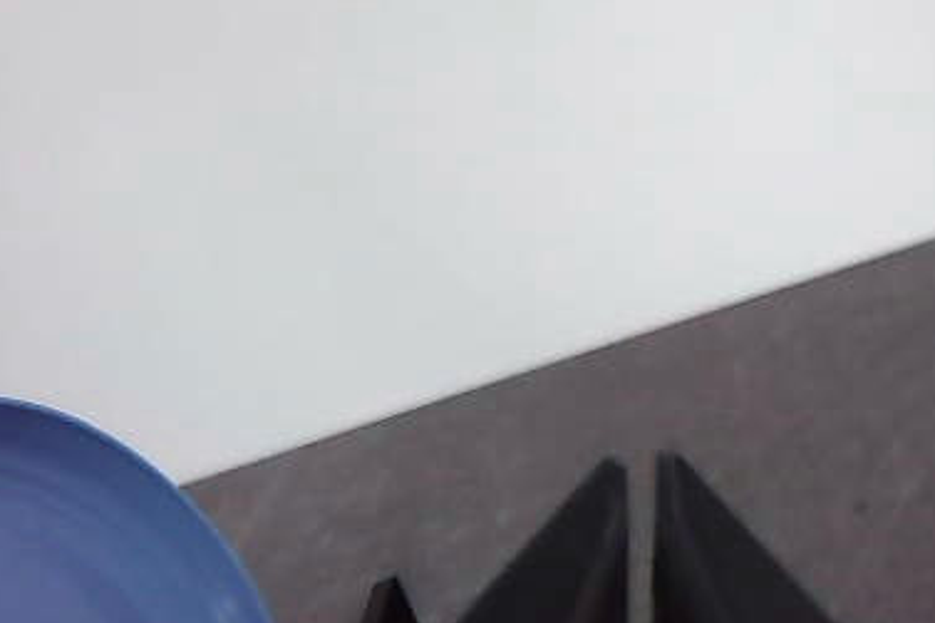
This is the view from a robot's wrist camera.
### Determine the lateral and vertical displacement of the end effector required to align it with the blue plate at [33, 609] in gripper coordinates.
left: 20.0 centimeters, down: 18.1 centimeters

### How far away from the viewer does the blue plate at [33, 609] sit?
approximately 37.3 centimeters

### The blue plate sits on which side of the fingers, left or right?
left

